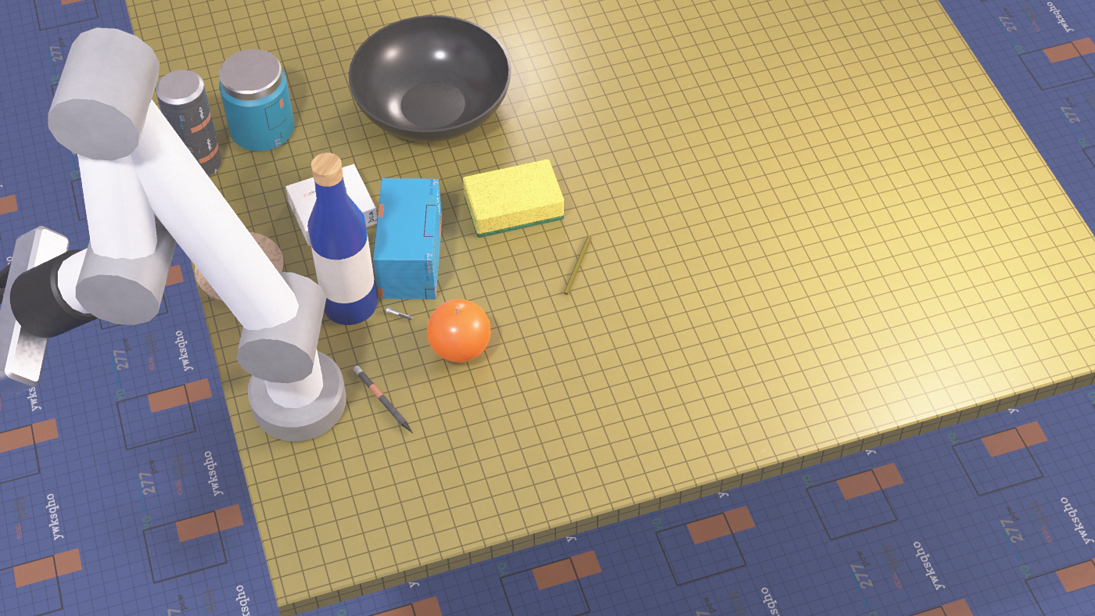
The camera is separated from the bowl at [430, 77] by 2.10m.
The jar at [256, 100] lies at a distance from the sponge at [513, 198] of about 0.32m.
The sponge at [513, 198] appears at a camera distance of 1.94m.
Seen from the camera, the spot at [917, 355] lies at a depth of 1.85m.
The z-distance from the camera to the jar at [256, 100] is 1.97m.
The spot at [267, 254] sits 1.94m from the camera.
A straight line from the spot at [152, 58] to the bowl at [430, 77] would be 0.66m long.
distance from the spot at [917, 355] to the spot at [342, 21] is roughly 0.84m
